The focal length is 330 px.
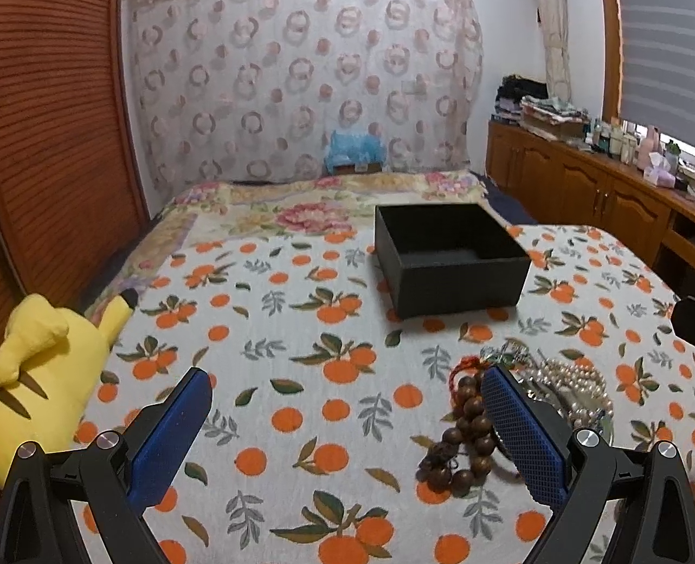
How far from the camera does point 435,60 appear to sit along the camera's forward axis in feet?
5.817

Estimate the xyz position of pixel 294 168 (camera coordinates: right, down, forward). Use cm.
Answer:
(-35.5, -75.2, 211.2)

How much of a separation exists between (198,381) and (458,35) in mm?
2416

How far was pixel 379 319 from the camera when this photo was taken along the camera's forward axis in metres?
0.299

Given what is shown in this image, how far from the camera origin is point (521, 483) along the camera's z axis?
0.163m

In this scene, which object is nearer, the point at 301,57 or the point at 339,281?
the point at 339,281

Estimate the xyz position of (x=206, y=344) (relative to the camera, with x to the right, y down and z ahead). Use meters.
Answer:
(-0.125, 0.056, 0.274)

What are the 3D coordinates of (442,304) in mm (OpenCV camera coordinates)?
(86, 20, 292)

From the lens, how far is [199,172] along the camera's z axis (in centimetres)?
201.1

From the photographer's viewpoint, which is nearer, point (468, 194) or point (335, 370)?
point (335, 370)

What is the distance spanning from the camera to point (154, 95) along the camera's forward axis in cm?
165.5

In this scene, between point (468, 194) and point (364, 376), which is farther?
point (468, 194)

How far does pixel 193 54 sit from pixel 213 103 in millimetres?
376

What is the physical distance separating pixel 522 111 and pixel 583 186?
0.690 m

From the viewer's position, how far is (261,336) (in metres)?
0.283

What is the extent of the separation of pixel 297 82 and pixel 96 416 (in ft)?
6.915

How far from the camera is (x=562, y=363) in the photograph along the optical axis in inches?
9.45

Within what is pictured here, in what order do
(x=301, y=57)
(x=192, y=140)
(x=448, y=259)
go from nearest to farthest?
(x=448, y=259) < (x=301, y=57) < (x=192, y=140)

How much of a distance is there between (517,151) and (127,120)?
214.2 centimetres

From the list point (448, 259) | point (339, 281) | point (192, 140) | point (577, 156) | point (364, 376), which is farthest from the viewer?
point (192, 140)

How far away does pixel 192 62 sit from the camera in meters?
1.595

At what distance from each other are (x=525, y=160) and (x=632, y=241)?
946 millimetres

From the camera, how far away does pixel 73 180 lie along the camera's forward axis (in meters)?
0.705
